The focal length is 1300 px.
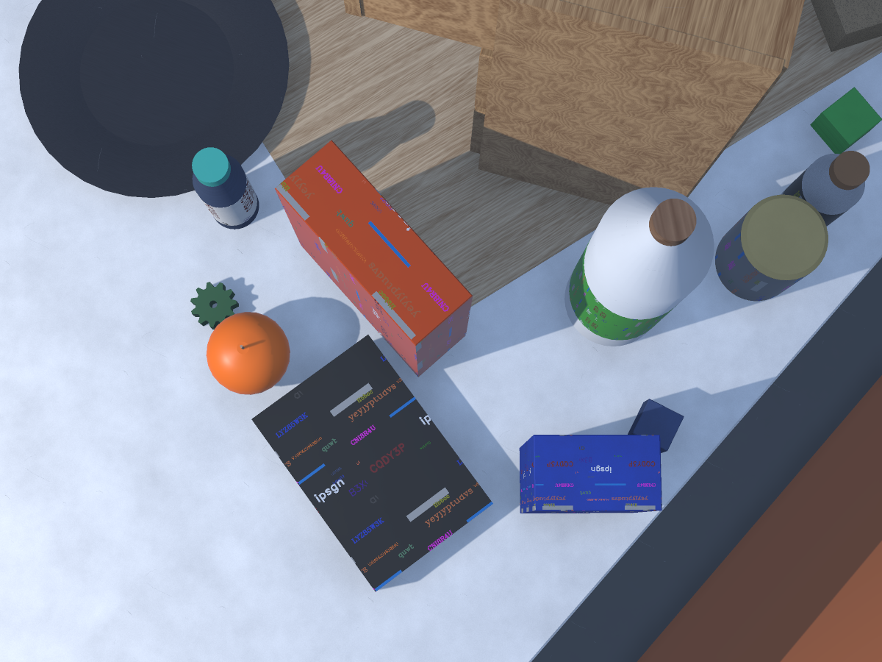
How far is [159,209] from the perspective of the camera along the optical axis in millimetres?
1208

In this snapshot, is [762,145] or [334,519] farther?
[762,145]

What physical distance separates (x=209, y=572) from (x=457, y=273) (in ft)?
1.149

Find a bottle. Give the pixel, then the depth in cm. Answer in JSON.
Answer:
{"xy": [832, 183], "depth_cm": 108.7}

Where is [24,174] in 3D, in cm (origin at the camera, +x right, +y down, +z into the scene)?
(-38.8, -14.5, 121.2)

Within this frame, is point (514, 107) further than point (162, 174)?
No

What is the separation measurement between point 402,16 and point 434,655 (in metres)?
0.555

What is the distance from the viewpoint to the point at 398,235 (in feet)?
3.259

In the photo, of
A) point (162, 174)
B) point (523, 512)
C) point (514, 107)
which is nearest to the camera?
point (514, 107)

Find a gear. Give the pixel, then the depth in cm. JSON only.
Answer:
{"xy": [209, 300], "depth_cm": 117.9}

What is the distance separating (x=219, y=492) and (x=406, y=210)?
309 mm

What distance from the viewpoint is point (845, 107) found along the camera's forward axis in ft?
3.891

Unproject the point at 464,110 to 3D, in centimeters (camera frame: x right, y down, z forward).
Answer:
(2.2, -20.7, 122.2)

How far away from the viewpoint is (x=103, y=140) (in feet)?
3.963

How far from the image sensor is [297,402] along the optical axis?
3.778ft

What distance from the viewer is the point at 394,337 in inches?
42.63

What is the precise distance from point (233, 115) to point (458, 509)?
1.377ft

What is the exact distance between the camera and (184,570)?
45.61 inches

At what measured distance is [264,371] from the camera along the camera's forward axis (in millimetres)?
1126
